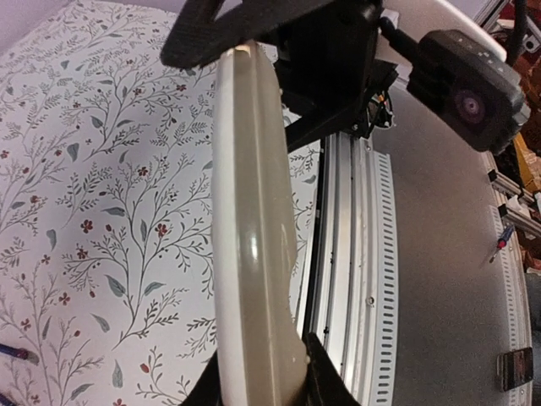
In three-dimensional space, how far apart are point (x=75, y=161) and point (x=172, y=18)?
~43.4 centimetres

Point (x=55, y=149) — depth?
~33.6 centimetres

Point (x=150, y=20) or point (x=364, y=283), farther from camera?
point (x=150, y=20)

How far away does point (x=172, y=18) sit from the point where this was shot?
~56.0 centimetres

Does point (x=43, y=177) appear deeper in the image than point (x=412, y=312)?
no

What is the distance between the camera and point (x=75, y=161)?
~33.8 centimetres

